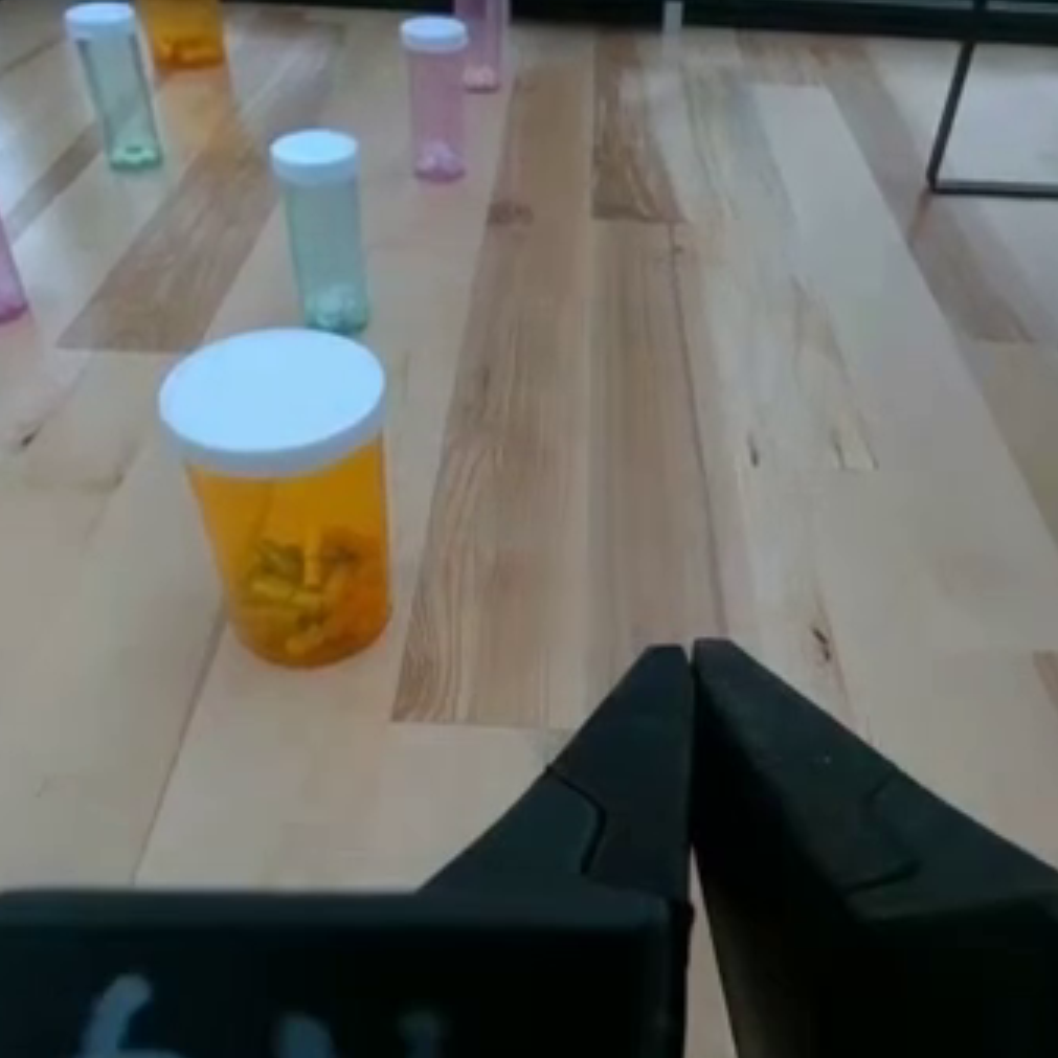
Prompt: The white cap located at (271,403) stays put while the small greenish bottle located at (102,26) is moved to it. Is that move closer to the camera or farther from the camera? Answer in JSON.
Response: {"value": "closer"}

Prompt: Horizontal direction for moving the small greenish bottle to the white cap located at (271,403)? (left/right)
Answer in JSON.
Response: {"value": "right"}

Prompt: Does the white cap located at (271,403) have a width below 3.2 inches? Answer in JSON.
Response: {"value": true}

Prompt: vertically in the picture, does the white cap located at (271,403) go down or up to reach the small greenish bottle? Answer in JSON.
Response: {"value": "up"}

